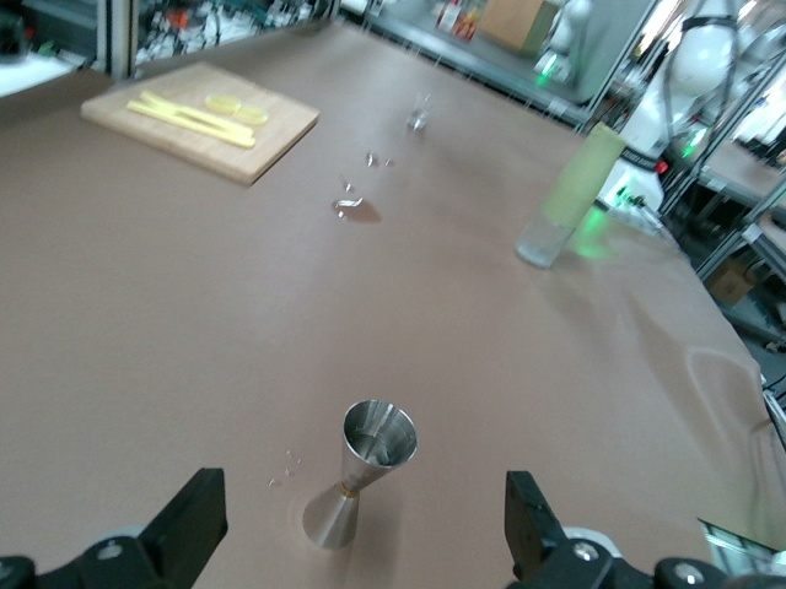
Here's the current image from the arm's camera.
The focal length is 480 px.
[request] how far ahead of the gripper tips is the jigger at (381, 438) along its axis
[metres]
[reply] 0.136 metres
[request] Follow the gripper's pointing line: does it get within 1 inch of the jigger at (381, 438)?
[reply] nope
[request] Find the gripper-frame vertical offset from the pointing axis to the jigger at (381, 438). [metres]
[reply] 0.038 metres down
